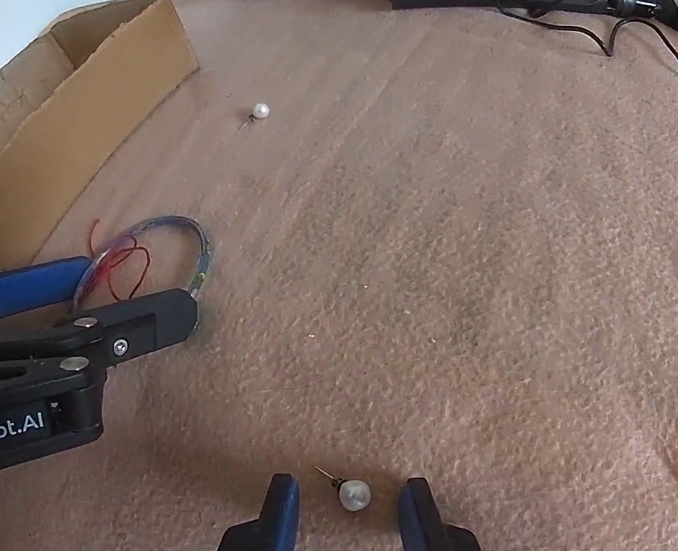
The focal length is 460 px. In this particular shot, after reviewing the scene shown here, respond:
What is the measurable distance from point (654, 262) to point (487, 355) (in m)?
0.08

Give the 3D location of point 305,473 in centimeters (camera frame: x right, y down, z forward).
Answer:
(-1.0, 5.7, 12.3)

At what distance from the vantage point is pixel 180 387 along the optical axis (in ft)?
0.48

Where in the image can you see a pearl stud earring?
(354, 494)

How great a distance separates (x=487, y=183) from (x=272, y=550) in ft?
0.50

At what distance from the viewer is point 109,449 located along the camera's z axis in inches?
5.50

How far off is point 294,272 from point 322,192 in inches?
1.58

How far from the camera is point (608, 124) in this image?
18.9cm

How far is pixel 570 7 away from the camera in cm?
26.4

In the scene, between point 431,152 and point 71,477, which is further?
point 431,152

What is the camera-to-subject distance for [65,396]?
85 millimetres

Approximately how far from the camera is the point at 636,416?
0.372 feet

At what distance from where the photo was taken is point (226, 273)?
0.566 ft

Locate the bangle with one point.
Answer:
(201,245)

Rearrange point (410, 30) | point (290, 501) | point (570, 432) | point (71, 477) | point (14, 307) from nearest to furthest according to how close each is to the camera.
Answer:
point (290, 501) < point (570, 432) < point (71, 477) < point (14, 307) < point (410, 30)

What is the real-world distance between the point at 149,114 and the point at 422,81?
16.7cm

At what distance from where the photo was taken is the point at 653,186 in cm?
16.3

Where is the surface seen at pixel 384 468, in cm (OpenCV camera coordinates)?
(1.3, 5.4, 12.0)

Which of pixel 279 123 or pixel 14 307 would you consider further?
pixel 279 123
